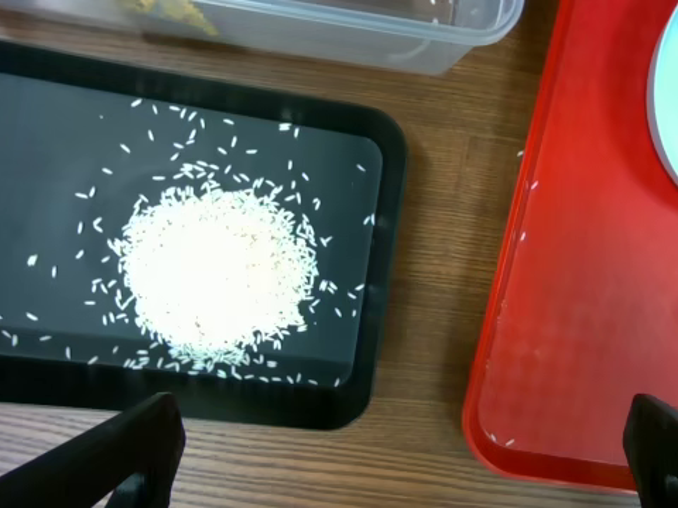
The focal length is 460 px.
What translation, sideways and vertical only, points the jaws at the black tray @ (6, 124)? 230 mm left, then 25 mm up
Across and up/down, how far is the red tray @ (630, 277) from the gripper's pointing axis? 159 mm right, then 85 mm down
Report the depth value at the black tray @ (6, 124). 260 mm
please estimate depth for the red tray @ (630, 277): 325 mm
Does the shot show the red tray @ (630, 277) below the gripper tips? no
